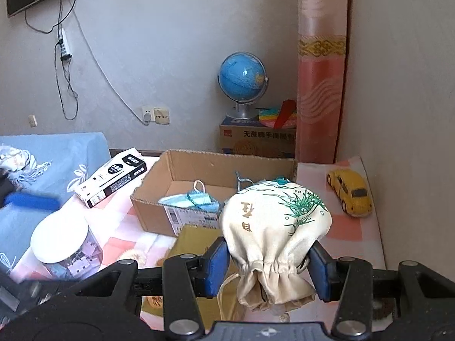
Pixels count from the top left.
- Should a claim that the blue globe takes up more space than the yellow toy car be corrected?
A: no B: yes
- A
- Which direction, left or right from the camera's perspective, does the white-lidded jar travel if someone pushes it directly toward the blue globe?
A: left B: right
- B
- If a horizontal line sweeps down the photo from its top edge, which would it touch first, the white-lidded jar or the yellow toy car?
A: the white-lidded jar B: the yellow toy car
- B
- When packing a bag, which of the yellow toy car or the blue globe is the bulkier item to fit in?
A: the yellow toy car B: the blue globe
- B
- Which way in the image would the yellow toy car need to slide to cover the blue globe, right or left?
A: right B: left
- B
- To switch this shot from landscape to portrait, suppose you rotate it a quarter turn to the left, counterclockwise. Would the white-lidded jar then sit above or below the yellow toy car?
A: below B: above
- A
